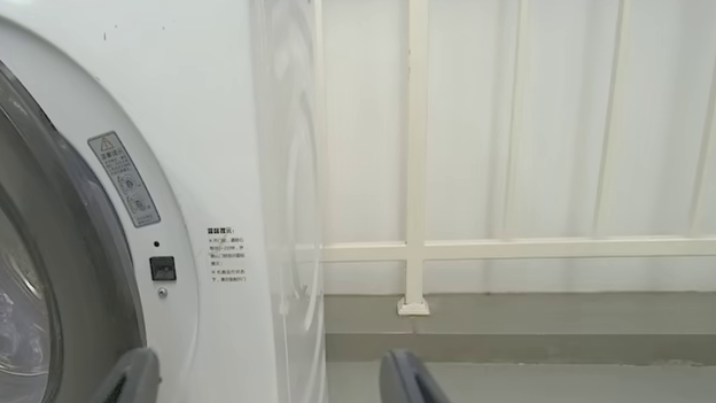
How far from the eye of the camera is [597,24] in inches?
48.69

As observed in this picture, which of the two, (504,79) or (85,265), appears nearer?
(85,265)

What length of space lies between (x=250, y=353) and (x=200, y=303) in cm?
5.9

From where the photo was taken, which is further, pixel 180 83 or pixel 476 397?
pixel 476 397

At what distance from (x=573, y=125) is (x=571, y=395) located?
0.543 meters

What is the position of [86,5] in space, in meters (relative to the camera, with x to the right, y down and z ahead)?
(-0.196, -0.143, 0.396)

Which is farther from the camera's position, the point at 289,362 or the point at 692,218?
the point at 692,218

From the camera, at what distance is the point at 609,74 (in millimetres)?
1256

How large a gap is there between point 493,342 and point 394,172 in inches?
16.19

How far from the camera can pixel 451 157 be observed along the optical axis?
1.283m

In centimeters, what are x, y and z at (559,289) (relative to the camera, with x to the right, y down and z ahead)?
(45.9, 21.0, 140.0)

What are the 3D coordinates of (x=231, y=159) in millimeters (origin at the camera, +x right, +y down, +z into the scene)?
(-95, -32, 419)

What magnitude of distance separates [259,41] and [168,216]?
15.3cm

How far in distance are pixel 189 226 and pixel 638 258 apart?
4.018 feet

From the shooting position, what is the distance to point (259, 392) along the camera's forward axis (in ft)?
1.502

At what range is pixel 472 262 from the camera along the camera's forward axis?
54.30 inches

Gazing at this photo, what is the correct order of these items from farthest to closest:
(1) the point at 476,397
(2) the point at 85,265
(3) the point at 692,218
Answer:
(3) the point at 692,218, (1) the point at 476,397, (2) the point at 85,265

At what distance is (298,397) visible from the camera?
561 mm

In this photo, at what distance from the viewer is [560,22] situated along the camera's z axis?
1234mm

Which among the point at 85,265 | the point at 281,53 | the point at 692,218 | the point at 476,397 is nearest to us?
the point at 85,265

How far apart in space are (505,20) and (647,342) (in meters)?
0.698

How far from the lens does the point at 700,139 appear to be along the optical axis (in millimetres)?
1288

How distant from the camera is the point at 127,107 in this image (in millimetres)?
410
